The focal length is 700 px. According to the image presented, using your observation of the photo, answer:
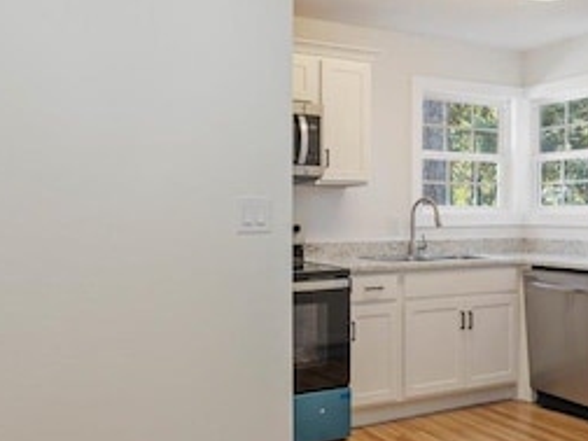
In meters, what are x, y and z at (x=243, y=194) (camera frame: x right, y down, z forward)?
(-0.16, -0.09, 2.37)

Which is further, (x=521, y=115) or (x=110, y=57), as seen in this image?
(x=521, y=115)

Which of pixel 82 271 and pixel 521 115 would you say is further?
pixel 521 115

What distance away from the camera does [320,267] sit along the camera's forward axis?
3.80 meters

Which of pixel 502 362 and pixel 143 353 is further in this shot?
pixel 502 362

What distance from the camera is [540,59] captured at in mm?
4987

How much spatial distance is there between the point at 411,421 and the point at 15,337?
103 inches

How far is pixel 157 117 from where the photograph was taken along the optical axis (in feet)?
7.37

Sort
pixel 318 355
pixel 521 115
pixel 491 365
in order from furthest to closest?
pixel 521 115, pixel 491 365, pixel 318 355

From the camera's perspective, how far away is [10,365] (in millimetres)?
2061

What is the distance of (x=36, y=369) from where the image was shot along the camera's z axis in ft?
6.86

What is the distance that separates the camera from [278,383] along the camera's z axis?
8.00ft

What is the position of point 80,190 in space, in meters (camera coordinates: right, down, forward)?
(-0.63, -0.09, 2.15)

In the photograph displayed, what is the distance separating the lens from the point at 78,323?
2138mm

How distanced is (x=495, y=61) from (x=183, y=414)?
3.76 meters

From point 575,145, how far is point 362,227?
1640 millimetres

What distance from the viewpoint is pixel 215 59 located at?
7.64ft

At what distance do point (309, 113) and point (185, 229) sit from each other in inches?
68.4

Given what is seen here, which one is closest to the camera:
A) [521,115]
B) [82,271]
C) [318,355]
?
[82,271]

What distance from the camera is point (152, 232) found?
2238mm

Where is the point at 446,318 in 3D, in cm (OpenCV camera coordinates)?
(92, 59, 412)

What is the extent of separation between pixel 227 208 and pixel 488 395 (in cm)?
274

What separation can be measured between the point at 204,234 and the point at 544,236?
3330 millimetres
